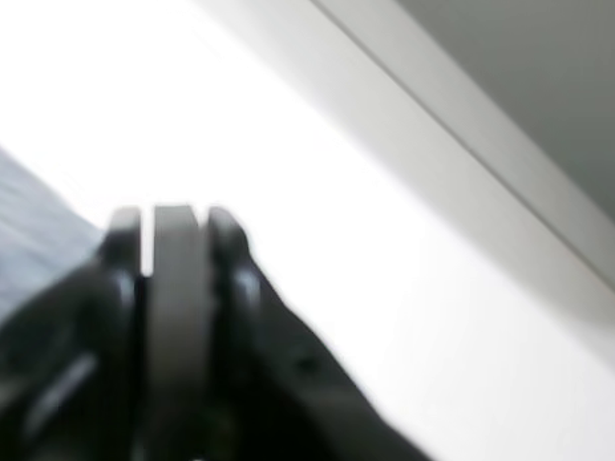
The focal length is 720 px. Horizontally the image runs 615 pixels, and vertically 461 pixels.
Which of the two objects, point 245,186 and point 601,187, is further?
point 601,187

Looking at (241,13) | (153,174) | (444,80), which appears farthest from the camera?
(444,80)

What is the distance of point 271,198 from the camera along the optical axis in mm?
296

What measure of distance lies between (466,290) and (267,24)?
16.0cm

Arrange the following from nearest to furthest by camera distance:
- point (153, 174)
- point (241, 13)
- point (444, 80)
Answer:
1. point (153, 174)
2. point (241, 13)
3. point (444, 80)

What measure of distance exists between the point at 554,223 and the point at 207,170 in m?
0.28

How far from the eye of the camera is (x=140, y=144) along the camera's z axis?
10.07 inches

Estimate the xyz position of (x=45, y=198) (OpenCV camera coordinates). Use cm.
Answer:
(-8.0, -1.0, 21.1)

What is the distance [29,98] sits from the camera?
0.23m

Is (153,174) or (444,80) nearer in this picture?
(153,174)

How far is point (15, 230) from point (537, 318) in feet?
0.99

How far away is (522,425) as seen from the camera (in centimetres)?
35.8

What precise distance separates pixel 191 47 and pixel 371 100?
0.12 m

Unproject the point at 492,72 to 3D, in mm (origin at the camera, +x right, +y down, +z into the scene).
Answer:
(109, -96, 491)

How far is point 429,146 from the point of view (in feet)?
1.36

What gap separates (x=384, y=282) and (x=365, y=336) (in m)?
0.03

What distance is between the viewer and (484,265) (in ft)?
1.31

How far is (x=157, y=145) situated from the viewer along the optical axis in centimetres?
26.2

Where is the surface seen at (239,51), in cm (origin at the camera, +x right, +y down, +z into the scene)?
(-3.1, -7.8, 32.5)

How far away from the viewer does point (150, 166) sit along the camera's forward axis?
254 mm

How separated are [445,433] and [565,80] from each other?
271 mm

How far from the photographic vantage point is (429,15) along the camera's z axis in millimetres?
467
